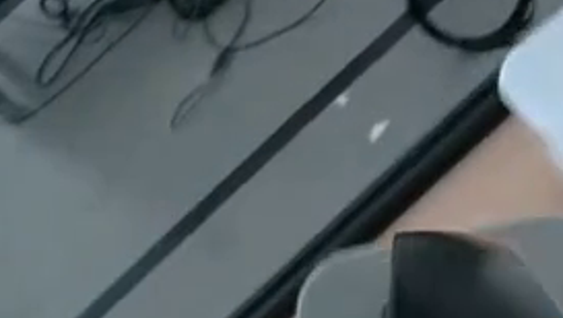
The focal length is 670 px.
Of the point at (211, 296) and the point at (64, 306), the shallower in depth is the point at (211, 296).
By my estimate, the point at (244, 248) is 5.5 ft from the camera.
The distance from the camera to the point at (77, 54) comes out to 8.7 ft.
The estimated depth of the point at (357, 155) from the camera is 5.3 ft.
